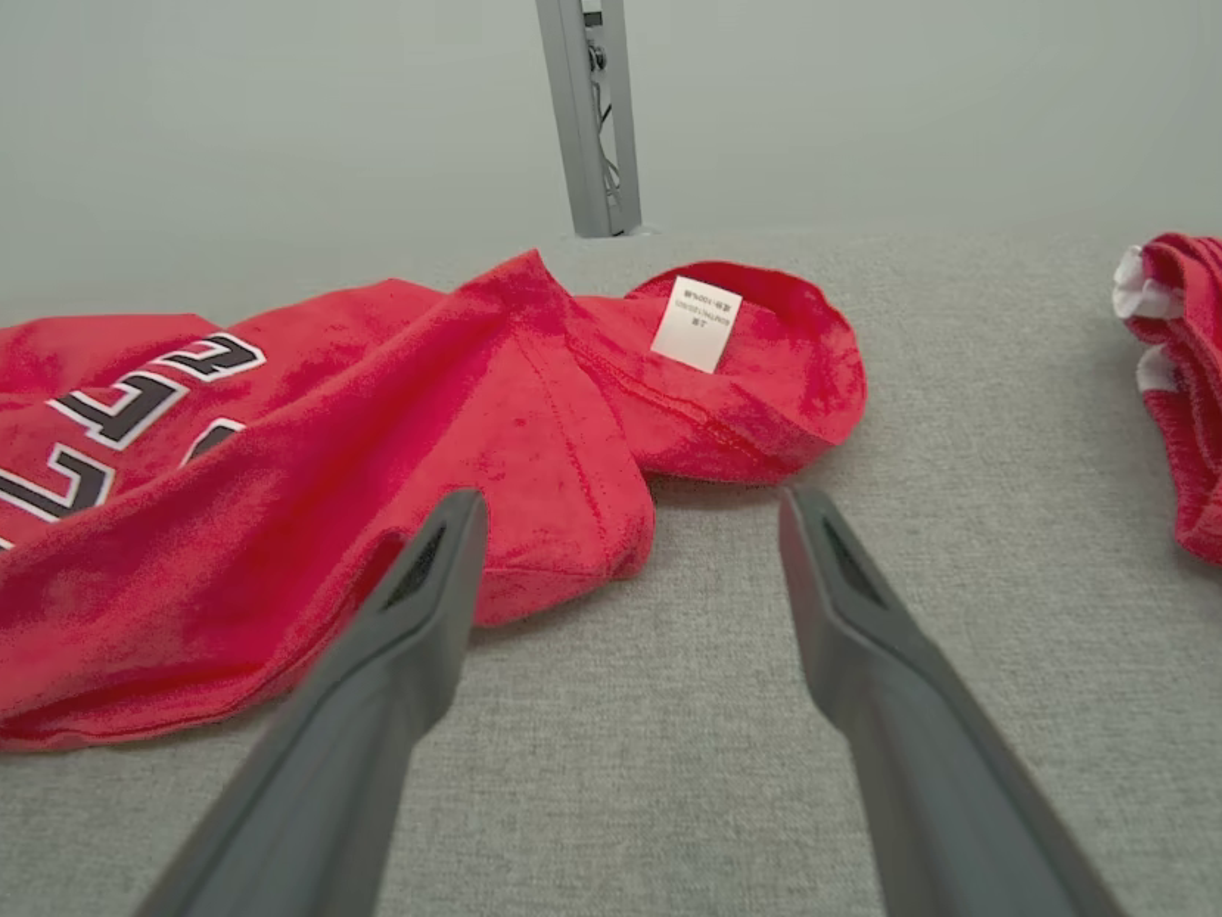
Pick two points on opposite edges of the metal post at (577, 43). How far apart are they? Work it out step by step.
Real size ≈ 7.0 cm
Opposite edges: (544, 48), (626, 38)
Size in the image = √((626 - 544)² + (48 - 38)²) = 83 px
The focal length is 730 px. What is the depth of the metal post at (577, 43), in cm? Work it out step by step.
Depth = focal length × real size / size in the image = 730 × 7.0 / 83 = 61.6 cm
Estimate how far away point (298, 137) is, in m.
0.675
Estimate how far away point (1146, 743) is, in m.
0.165
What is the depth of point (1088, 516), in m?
0.215
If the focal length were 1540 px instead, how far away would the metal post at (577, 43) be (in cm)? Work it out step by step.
Depth = focal length × real size / size in the image = 1540 × 7.0 / 83 = 129.9 cm
